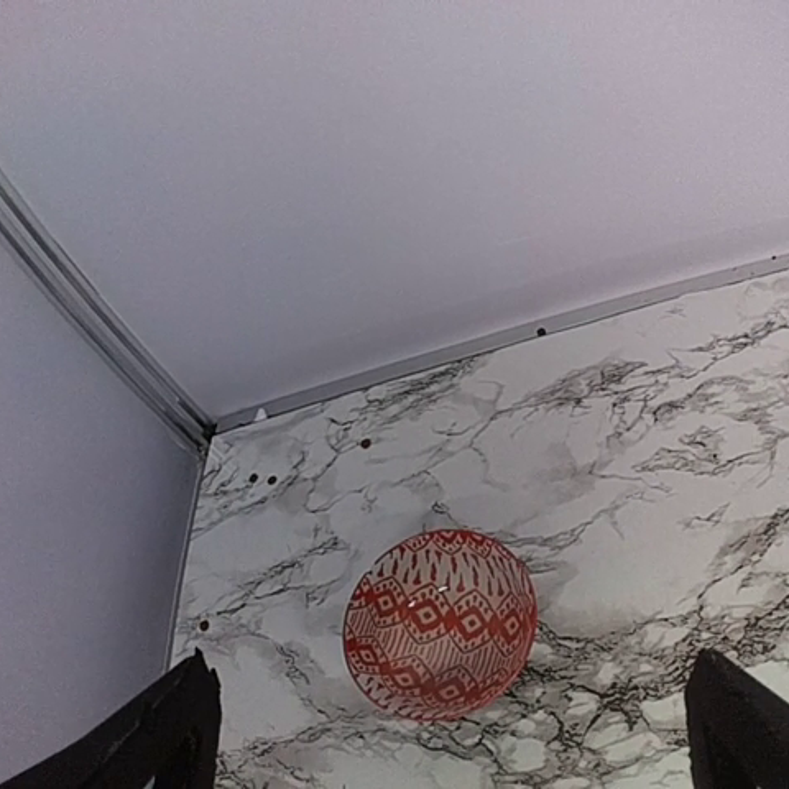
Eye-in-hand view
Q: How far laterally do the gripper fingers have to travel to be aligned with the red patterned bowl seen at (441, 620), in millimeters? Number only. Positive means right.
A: -5
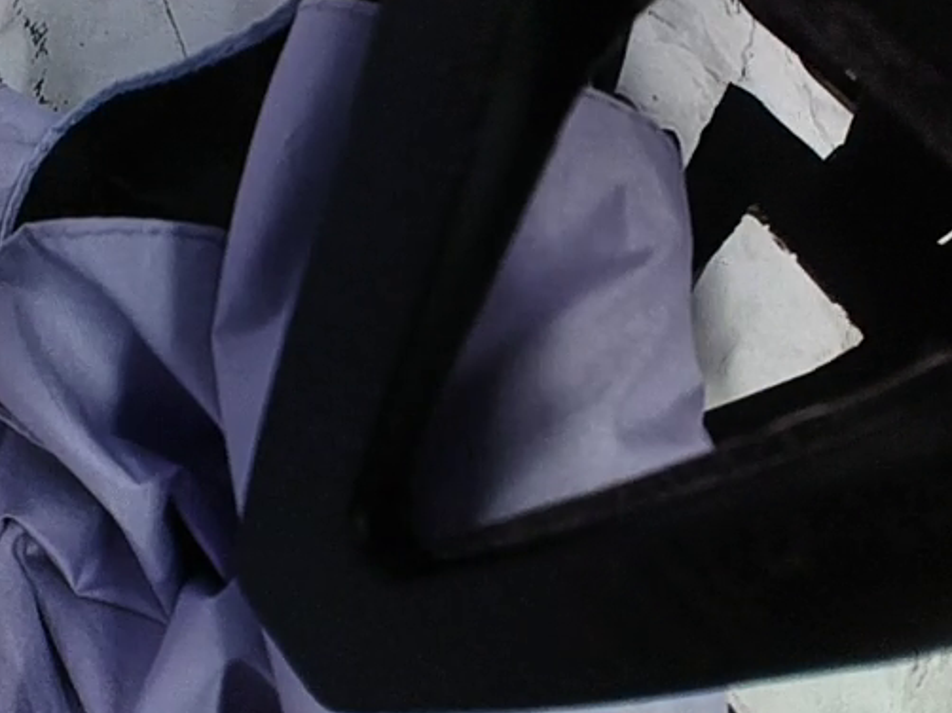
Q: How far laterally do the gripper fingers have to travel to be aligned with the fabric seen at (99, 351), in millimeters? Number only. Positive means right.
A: -50
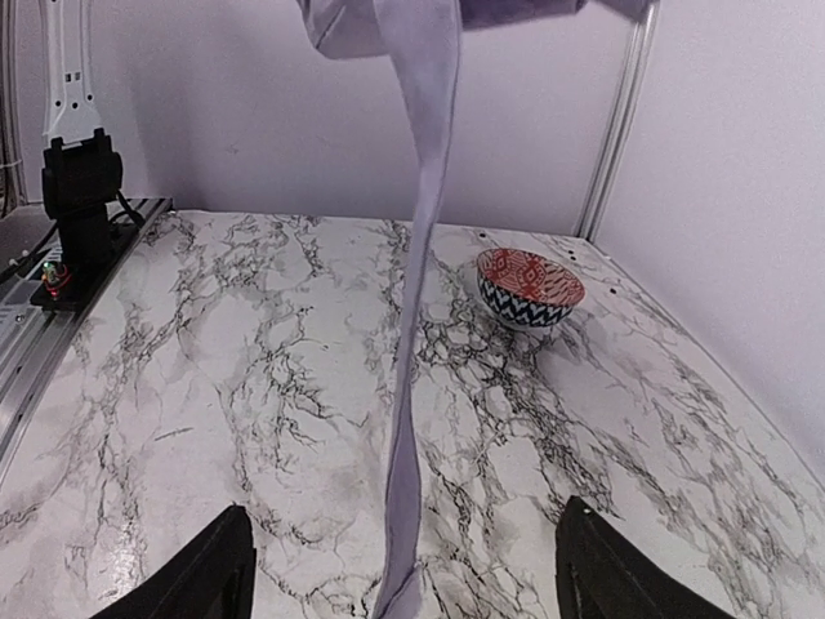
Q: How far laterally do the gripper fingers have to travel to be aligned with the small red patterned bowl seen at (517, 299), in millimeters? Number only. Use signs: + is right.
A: 107
